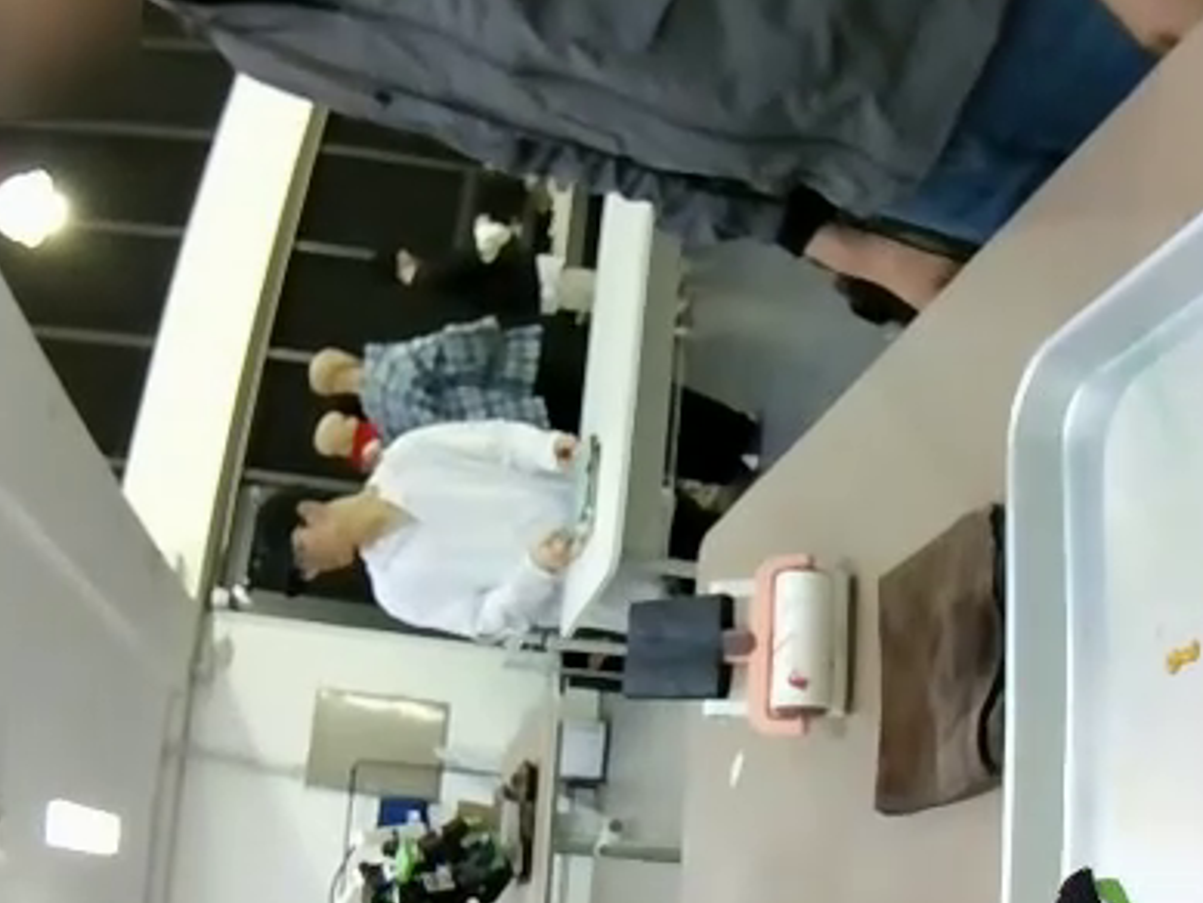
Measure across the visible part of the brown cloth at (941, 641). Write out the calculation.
True span ~ 16.6 cm
Opposite edges: (939, 806), (943, 534)
Span in pixels = sqrt((943 - 939)**2 + (806 - 534)**2) = 272 px
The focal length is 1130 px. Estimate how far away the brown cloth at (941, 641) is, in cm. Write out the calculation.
Distance from the camera = focal length * true span / span in pixels = 1130 * 16.6 / 272 = 69.0 cm
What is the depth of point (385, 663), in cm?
589.1
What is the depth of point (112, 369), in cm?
544.0
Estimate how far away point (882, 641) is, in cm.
75.8
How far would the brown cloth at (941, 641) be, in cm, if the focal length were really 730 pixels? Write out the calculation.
Distance from the camera = focal length * true span / span in pixels = 730 * 16.6 / 272 = 44.6 cm
